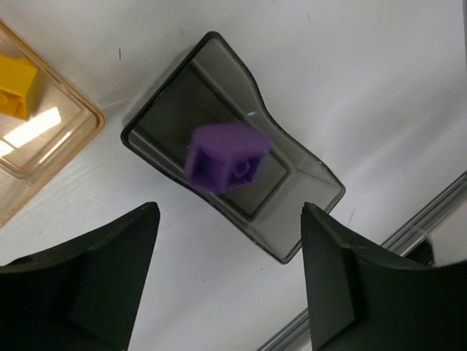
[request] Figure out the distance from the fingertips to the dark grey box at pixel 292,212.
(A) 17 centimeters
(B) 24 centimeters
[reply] A
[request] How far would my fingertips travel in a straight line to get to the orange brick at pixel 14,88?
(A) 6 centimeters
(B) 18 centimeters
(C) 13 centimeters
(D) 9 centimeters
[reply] C
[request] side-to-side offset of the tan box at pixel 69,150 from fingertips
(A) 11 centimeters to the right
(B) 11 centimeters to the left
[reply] B
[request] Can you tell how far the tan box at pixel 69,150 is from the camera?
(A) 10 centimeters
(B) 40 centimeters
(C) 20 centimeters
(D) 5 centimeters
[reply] C
